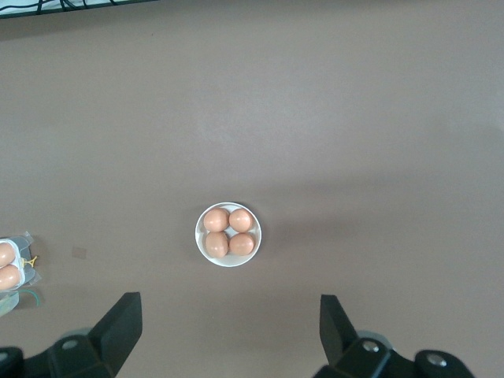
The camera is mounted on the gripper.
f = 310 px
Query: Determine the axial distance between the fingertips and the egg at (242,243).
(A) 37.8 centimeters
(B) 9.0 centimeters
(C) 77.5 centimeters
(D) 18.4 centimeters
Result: A
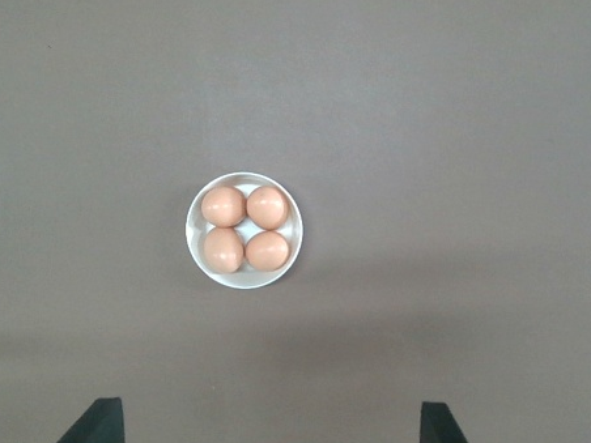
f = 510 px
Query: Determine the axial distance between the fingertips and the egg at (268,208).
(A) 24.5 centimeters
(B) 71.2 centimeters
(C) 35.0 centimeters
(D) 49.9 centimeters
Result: C
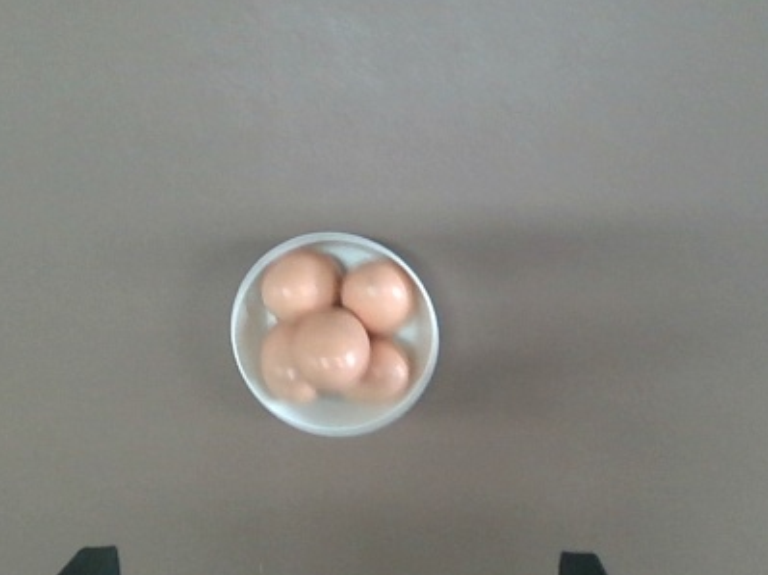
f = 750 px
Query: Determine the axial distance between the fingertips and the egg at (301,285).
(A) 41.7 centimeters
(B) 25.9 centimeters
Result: B
